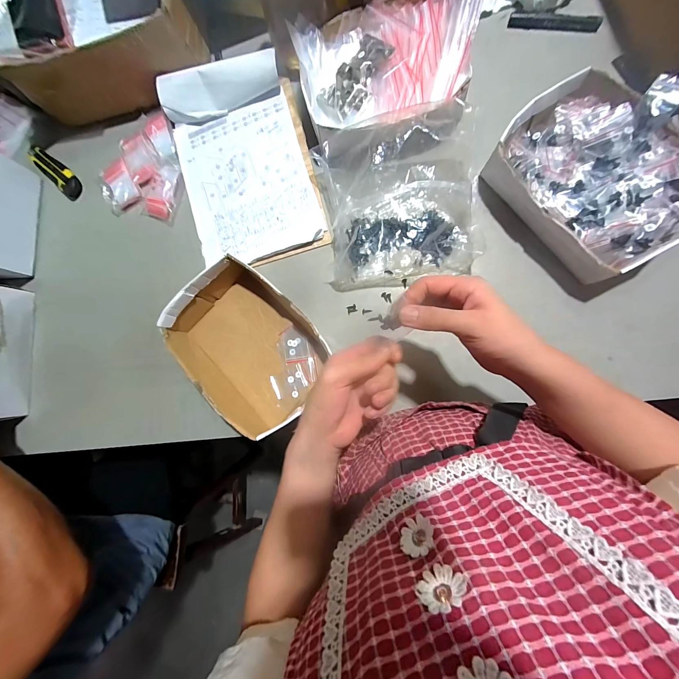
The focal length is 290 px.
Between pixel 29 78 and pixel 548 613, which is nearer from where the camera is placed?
pixel 548 613

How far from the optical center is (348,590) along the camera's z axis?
0.20 meters

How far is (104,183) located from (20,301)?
249 mm

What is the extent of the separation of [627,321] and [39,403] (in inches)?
38.51

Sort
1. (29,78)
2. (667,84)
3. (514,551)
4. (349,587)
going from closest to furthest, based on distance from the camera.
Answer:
(514,551) → (349,587) → (667,84) → (29,78)

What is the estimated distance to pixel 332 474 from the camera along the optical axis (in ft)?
1.03

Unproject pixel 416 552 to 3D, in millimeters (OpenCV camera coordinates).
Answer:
(52, 142, 195)

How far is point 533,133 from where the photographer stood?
1.411ft

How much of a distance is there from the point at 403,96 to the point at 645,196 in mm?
350

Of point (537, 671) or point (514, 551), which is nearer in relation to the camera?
point (537, 671)

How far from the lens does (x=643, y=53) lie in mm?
479

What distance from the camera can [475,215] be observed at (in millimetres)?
432

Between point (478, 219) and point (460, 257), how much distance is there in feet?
0.19

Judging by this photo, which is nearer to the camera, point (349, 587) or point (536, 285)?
point (349, 587)

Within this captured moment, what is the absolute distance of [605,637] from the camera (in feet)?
0.45

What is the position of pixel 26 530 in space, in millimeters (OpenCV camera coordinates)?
(-420, 257, 392)

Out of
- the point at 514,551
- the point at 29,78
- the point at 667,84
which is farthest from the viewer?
the point at 29,78

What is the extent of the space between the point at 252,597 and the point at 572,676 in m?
0.30

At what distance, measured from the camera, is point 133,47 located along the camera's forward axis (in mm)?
443

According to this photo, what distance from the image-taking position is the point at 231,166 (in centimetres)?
50.5

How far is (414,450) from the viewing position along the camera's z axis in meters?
0.32

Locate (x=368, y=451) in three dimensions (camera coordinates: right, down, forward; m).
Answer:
(0.037, 0.139, 0.362)

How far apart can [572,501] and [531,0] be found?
720 mm
